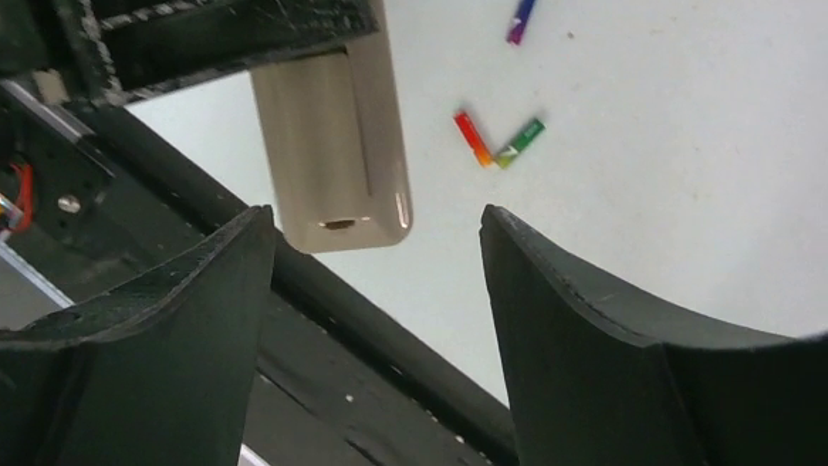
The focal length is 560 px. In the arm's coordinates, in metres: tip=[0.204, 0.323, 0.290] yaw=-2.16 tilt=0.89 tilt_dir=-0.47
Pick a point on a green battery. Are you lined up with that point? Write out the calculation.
Green battery: pixel (504, 158)
Spot straight below the gripper: (399, 197)
Error right in the image ≈ 0.049 m
Error up in the image ≈ 0.010 m
Image right, in the arm's axes = (cos(yaw), sin(yaw)) = (cos(-2.16), sin(-2.16)) = (-0.556, -0.831)
Image up, in the arm's axes = (-sin(yaw), cos(yaw)) = (0.831, -0.556)
Move = error right × image right + error up × image up = 0.049 × (-0.556, -0.831) + 0.010 × (0.831, -0.556) = (-0.019, -0.046) m
Goal = tip + move = (0.204, 0.323) + (-0.019, -0.046) = (0.185, 0.277) m
Distance to move = √((-0.019)² + (-0.046)²) = 0.050 m
Lined up (within 0.02 m)? 0.050 ≥ 0.02, so no
